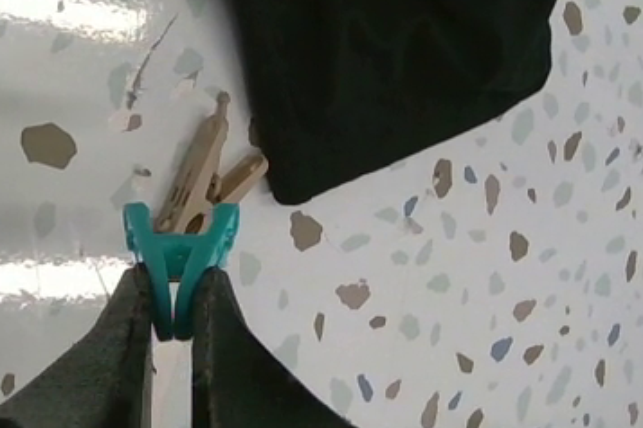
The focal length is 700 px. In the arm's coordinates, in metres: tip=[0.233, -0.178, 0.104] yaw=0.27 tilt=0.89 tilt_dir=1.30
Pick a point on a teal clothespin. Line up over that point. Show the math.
Teal clothespin: pixel (172, 258)
Where the gripper would land: (178, 279)
Error right in the image ~ 0.000 m
Error up in the image ~ 0.004 m
Image right, in the arm's axes = (cos(yaw), sin(yaw)) = (cos(0.27), sin(0.27)) = (0.964, 0.267)
Image up, in the arm's axes = (-sin(yaw), cos(yaw)) = (-0.267, 0.964)
Move = error right * image right + error up * image up = 0.000 * (0.964, 0.267) + 0.004 * (-0.267, 0.964) = (-0.001, 0.004) m
New position = tip + move = (0.233, -0.178) + (-0.001, 0.004) = (0.232, -0.174) m
Length of the move = sqrt((-0.001)**2 + 0.004**2) = 0.004 m
Lined up to begin with (within 0.02 m)? 0.004 < 0.02, so yes
